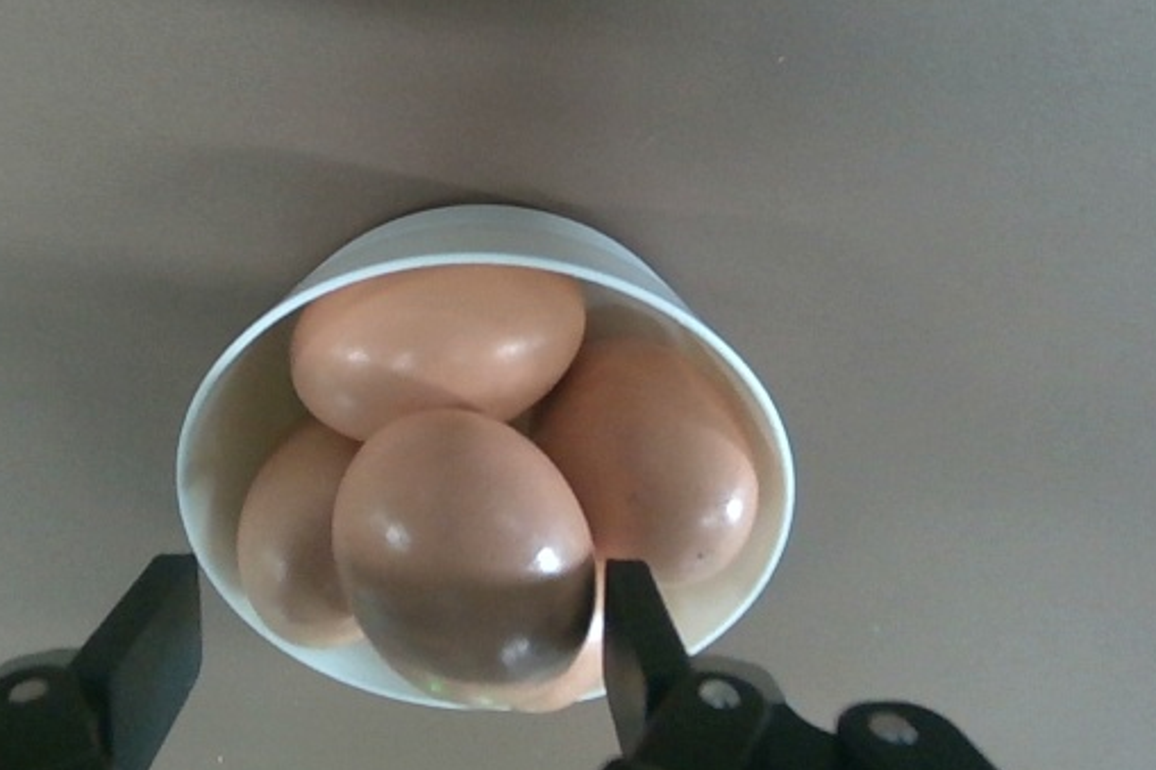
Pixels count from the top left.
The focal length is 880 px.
the bowl at (225, 407) or the top egg at (462, 546) farther away = bowl
the top egg at (462, 546) physical width (inches) = 1.6
Euclidean distance the top egg at (462, 546) to the bowl at (225, 407) (inches) = 2.5
